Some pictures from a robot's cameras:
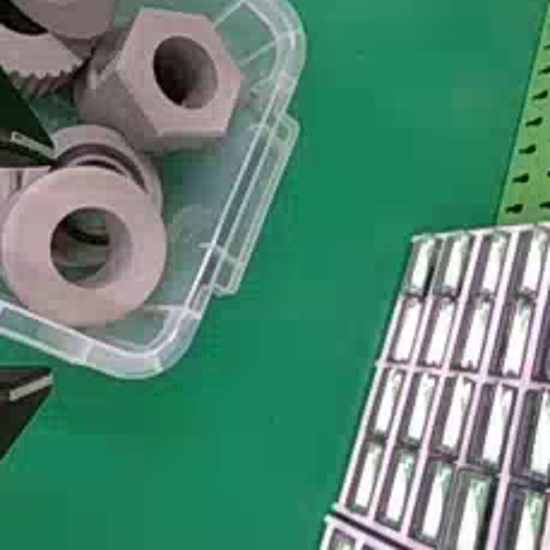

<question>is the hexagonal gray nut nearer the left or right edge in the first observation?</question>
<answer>left</answer>
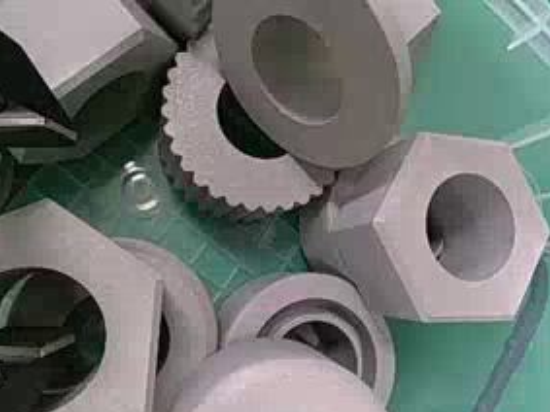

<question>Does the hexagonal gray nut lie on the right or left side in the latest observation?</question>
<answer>right</answer>
